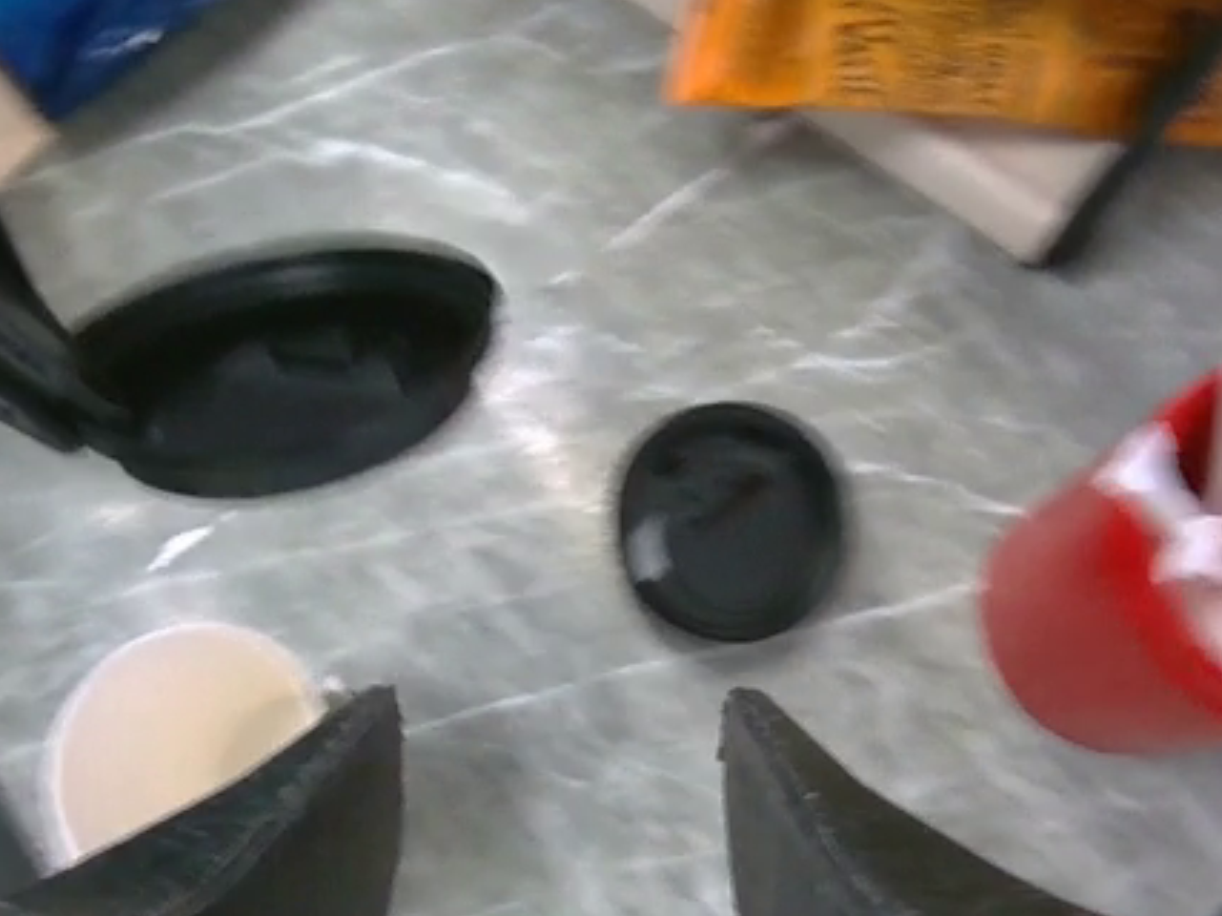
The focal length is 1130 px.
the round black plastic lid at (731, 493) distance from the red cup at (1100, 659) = 15.1cm
